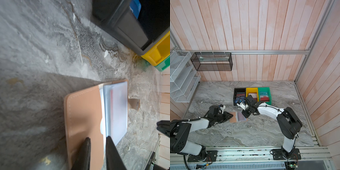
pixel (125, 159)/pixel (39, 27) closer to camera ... Pixel (39, 27).
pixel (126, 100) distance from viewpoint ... 18 centimetres.
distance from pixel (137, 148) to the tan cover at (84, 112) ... 28 centimetres.
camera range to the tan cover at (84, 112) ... 10 centimetres.
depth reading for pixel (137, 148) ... 27 centimetres.
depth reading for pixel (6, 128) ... 7 centimetres.
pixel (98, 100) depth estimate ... 12 centimetres.
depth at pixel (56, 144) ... 10 centimetres.
